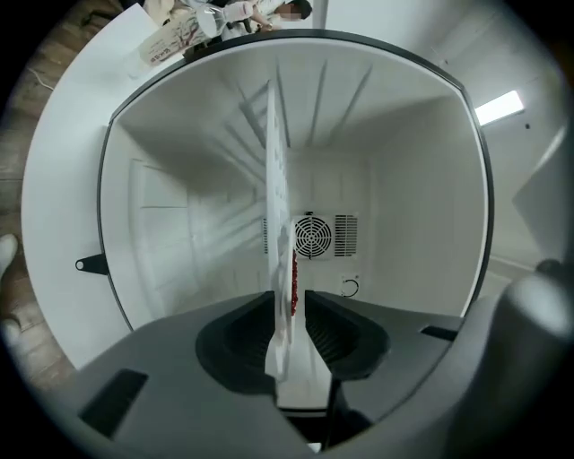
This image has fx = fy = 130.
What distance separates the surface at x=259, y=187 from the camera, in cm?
approx. 26.2 cm
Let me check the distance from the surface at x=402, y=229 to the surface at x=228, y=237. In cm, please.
approx. 32.5 cm
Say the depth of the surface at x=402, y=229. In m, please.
approx. 0.175 m
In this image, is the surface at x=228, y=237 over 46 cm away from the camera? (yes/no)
no
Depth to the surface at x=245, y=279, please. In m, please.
approx. 0.286 m
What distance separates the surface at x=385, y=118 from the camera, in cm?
approx. 12.2 cm
